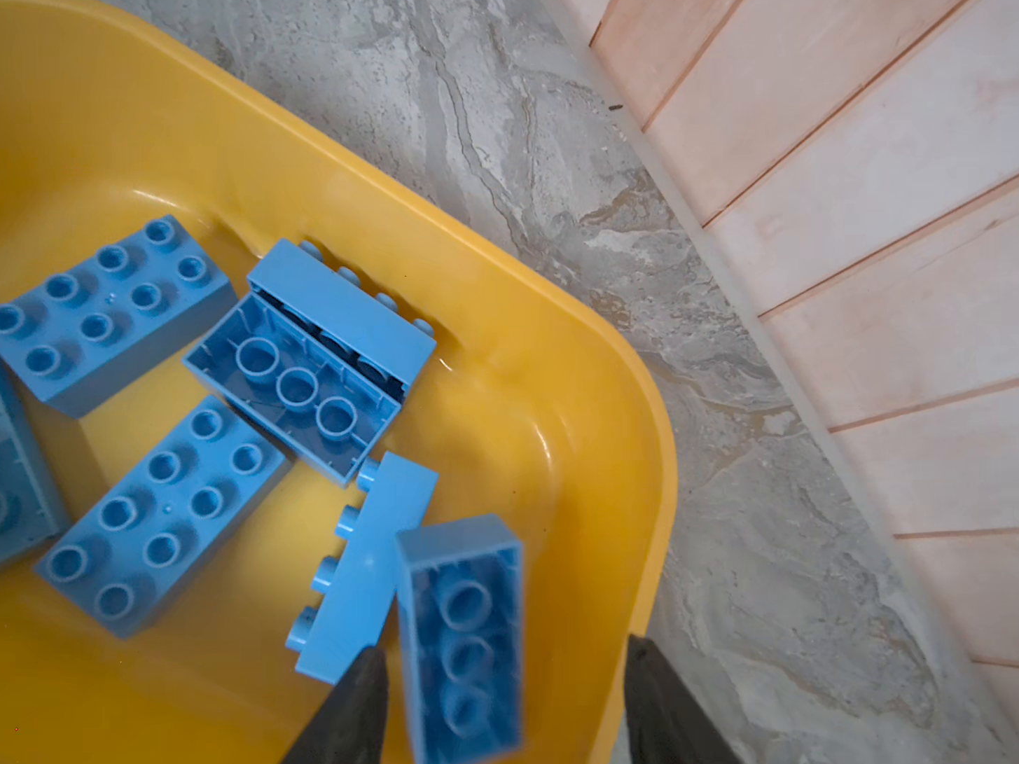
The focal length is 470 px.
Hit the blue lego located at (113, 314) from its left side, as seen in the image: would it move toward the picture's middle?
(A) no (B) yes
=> B
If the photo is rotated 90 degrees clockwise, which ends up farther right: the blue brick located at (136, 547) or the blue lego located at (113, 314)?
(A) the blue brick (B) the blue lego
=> B
